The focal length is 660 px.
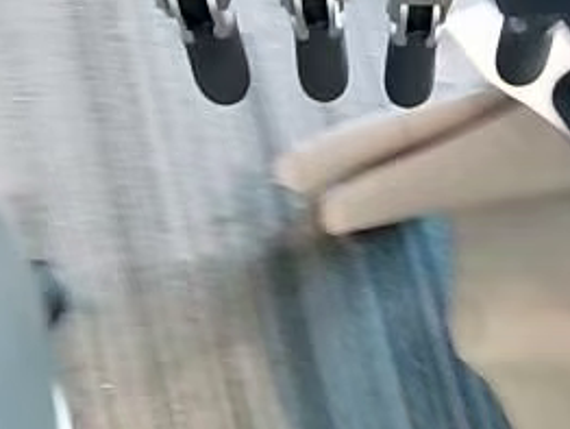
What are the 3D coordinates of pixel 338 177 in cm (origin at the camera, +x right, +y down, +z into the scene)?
(4.3, -3.0, 52.3)

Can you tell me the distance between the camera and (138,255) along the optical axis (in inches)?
24.60

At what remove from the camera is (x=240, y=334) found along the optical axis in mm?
646

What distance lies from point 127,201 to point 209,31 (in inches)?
19.26

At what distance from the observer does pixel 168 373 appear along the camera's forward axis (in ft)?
2.059

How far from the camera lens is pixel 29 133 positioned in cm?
60.4

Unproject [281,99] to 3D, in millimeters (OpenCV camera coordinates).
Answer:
(-3, -118, 663)

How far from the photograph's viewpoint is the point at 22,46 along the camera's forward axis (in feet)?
1.984

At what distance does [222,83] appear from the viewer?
0.571ft

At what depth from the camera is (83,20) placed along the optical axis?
0.617 m

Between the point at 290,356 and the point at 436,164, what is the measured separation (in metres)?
0.297

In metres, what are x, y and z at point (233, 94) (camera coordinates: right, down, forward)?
(-0.014, -0.033, 0.181)

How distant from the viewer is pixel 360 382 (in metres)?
0.674

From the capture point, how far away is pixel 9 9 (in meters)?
0.602

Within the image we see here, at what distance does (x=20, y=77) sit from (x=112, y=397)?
0.294m

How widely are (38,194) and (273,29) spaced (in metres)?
0.272
